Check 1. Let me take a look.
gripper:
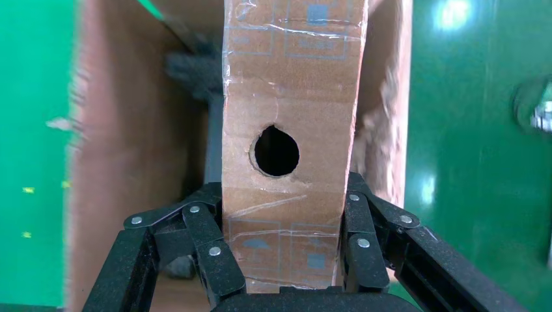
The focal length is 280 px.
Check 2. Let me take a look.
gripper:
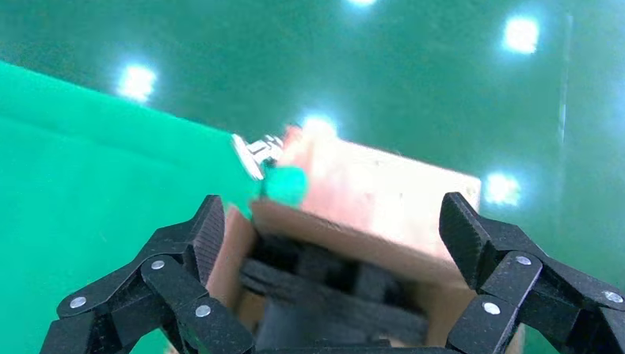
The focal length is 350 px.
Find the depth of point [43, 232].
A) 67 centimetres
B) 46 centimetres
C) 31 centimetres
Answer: B
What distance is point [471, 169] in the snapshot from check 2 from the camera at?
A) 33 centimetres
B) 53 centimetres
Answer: B
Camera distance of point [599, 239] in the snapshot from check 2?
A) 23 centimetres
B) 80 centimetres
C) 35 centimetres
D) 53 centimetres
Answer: D
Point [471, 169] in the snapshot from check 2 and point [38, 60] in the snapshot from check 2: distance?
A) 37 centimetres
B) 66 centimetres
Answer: B
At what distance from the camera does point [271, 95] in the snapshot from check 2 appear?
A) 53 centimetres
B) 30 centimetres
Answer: A
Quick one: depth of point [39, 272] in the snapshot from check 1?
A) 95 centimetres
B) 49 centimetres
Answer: B
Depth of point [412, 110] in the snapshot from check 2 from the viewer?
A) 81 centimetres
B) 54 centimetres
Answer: B
